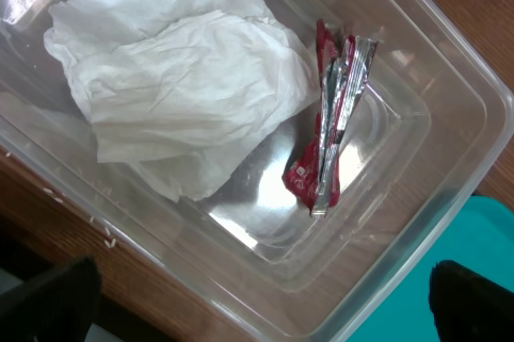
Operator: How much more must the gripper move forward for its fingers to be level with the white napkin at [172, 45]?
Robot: 16.1 cm
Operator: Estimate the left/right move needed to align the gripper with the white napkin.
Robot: 6.1 cm left
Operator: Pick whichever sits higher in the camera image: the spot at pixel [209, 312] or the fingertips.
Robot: the fingertips
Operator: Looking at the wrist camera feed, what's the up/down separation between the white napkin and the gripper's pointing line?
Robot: 3.5 cm up
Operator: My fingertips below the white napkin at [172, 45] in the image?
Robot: yes
